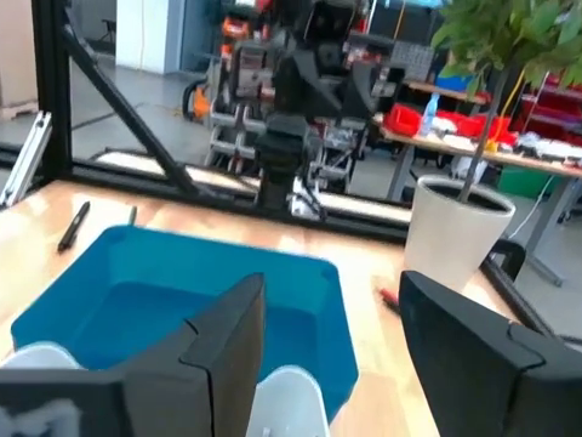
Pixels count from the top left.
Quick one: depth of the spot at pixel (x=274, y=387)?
26.6 centimetres
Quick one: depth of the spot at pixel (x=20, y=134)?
312.0 centimetres
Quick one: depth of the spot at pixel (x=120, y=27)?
494.4 centimetres
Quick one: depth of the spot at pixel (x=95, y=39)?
497.9 centimetres
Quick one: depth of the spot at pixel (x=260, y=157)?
64.1 centimetres
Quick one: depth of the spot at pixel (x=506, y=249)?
66.3 centimetres
